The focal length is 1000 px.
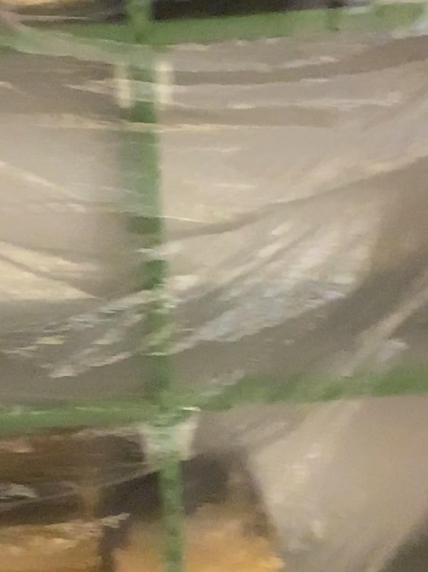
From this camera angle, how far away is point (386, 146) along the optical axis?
1.65 metres

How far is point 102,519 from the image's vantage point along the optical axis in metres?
1.81

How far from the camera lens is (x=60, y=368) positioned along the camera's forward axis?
1.71 m

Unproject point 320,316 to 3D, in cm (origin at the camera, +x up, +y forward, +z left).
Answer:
(-5, 181, -19)

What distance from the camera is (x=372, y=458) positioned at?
5.89 ft

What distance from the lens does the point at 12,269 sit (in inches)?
66.1

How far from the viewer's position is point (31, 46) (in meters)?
1.59

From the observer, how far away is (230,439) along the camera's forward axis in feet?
5.97

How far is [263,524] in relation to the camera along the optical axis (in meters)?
1.79

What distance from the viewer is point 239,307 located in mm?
1782

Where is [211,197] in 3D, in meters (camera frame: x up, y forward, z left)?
(0.14, 1.62, 0.00)
